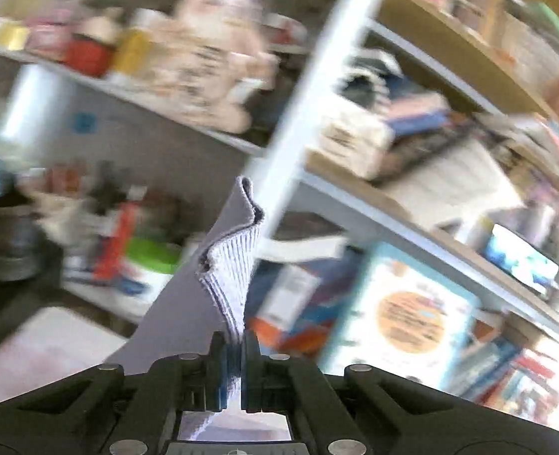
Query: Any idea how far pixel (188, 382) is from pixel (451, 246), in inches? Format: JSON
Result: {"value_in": 20.2}
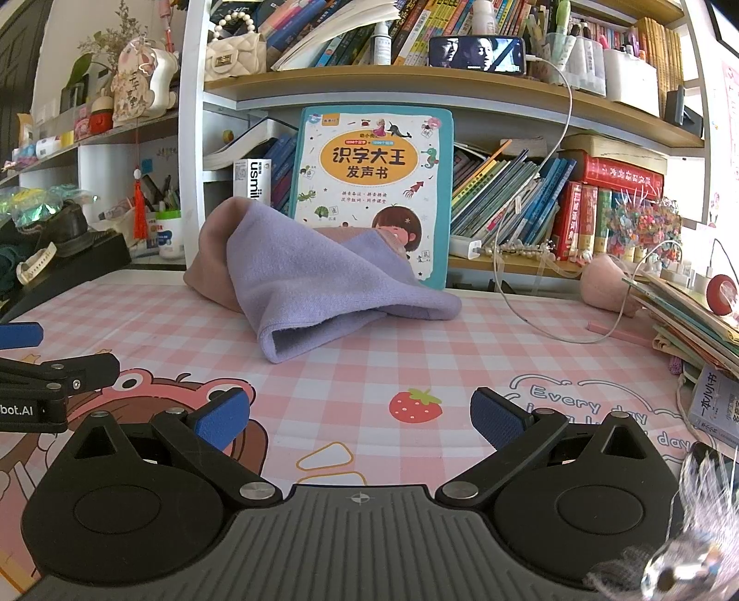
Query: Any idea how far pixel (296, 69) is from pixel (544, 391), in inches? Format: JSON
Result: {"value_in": 20.8}
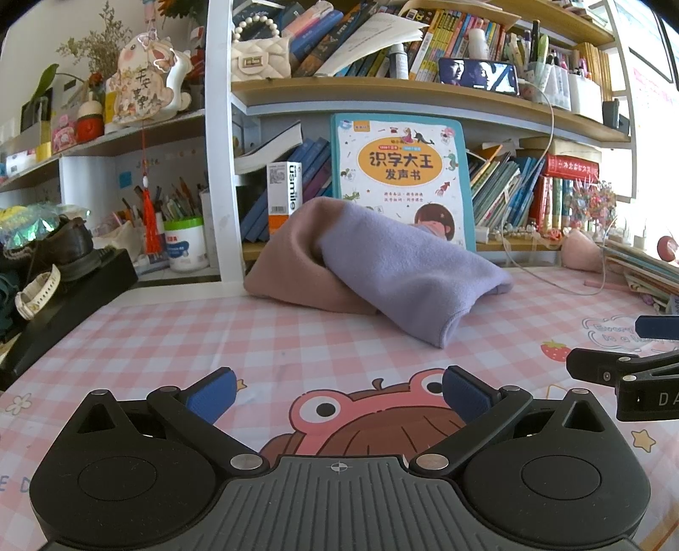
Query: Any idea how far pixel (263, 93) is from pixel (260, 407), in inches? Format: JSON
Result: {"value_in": 19.6}
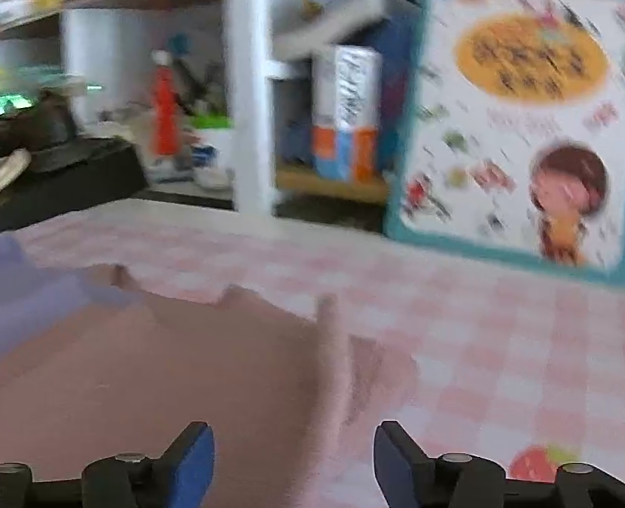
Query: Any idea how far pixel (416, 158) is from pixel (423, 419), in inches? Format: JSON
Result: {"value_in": 12.4}
